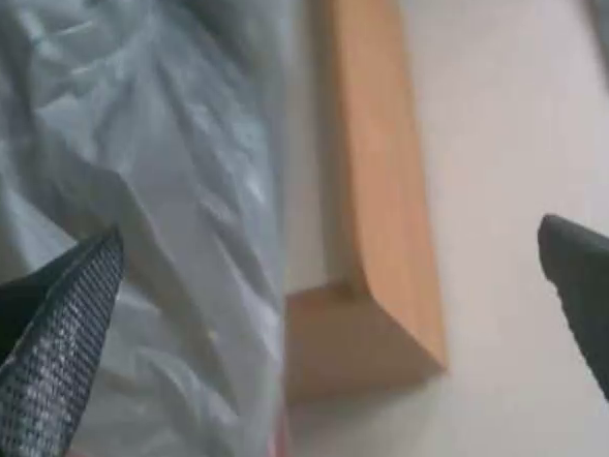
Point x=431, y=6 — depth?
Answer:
roughly 0.574 m
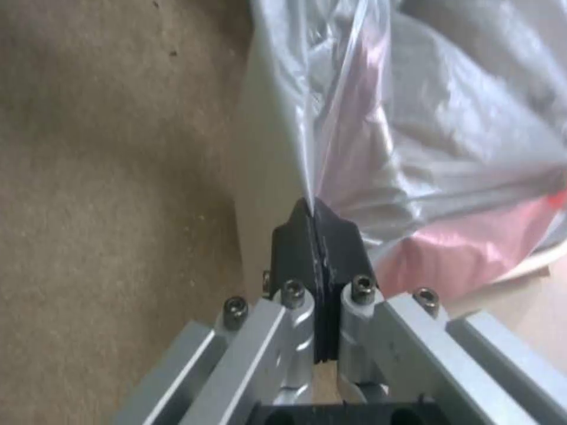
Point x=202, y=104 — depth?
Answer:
roughly 0.567 m
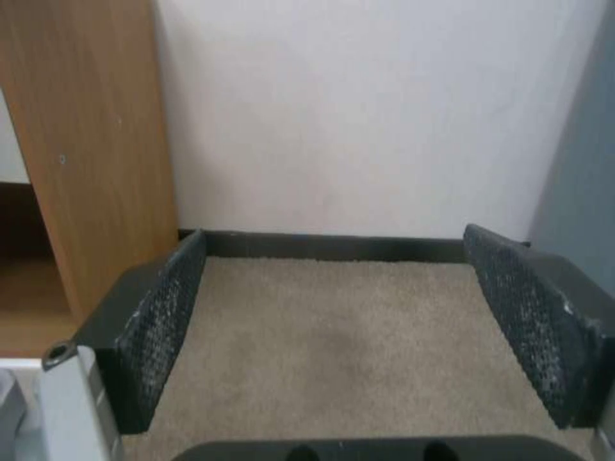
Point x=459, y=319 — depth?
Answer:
roughly 0.660 m
